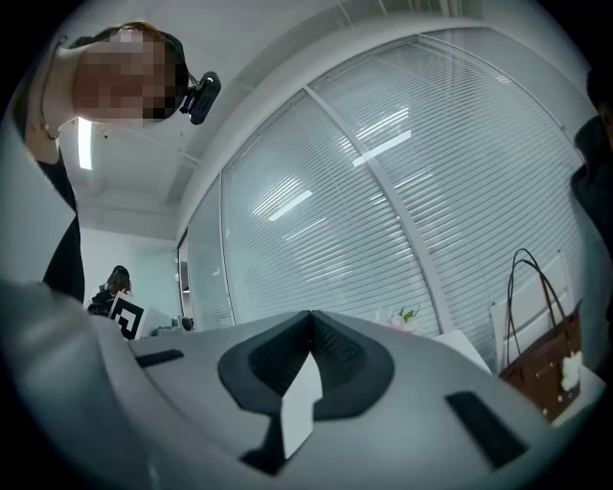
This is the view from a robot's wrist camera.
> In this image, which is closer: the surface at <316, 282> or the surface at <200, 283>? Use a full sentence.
In the depth comparison of the surface at <316, 282> and the surface at <200, 283>, the closer one is the surface at <316, 282>.
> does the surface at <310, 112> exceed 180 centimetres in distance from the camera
nope
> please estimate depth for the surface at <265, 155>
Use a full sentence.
The surface at <265, 155> sits 87.5 centimetres from the camera.
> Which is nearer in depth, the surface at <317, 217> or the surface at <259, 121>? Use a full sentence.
Of the surface at <317, 217> and the surface at <259, 121>, the camera is closer to the surface at <317, 217>.
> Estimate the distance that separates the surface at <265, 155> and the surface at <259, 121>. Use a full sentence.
The 3D distance between the surface at <265, 155> and the surface at <259, 121> comes to 41.6 centimetres.
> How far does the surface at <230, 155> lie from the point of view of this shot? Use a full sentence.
From the lens, the surface at <230, 155> is about 111.0 centimetres away.
